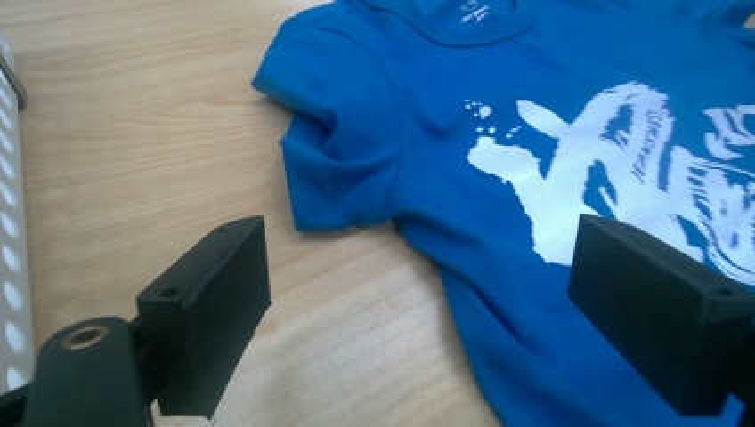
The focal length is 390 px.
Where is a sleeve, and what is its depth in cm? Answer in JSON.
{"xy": [323, 75], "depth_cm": 17.7}
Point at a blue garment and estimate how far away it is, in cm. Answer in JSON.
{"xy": [499, 116], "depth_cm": 20.5}
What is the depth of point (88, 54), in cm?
20.4
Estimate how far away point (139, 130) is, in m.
0.179
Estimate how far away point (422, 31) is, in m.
0.236
